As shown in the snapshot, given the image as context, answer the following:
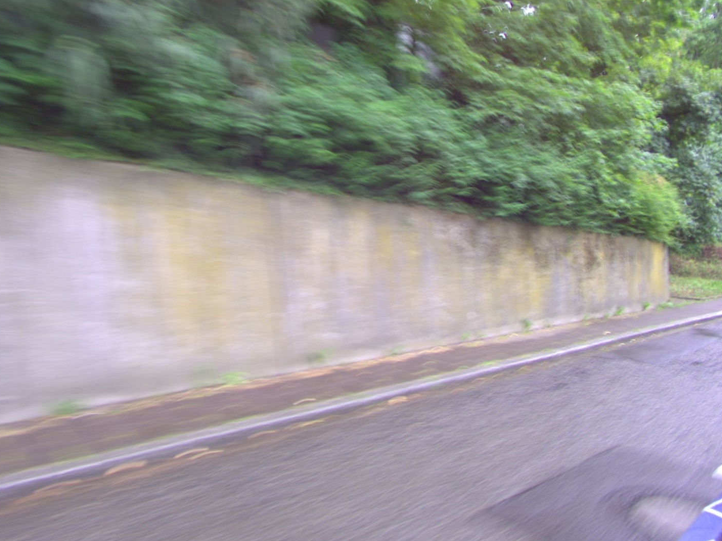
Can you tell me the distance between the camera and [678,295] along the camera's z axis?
1697 centimetres

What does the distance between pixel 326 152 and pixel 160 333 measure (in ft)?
9.66

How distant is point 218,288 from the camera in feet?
17.9

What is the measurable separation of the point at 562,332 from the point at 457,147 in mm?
3949

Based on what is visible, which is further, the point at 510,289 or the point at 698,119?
the point at 698,119

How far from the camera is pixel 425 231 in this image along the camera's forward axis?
786 cm

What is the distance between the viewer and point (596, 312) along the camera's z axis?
11785 mm

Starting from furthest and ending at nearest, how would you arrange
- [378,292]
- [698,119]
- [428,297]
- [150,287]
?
[698,119] → [428,297] → [378,292] → [150,287]

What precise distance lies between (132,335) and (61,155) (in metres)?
1.75

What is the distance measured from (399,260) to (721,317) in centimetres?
1042

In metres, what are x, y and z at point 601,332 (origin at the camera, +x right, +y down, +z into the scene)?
(4.36, 1.08, 9.80)

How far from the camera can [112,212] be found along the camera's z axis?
4669 mm

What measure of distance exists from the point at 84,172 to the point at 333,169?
10.5 ft

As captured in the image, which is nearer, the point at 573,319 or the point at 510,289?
the point at 510,289

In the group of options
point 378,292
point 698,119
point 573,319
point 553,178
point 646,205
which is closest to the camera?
point 378,292

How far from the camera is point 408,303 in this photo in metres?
7.61

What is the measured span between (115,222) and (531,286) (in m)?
7.66

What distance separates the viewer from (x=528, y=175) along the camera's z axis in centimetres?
832

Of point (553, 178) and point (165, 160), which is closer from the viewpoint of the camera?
point (165, 160)

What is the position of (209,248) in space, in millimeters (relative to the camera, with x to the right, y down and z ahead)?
(-1646, -236, 5383)

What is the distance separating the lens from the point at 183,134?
524 cm

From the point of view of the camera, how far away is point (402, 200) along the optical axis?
7492 millimetres

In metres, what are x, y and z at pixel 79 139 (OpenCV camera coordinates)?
(-2.60, -1.16, 4.43)
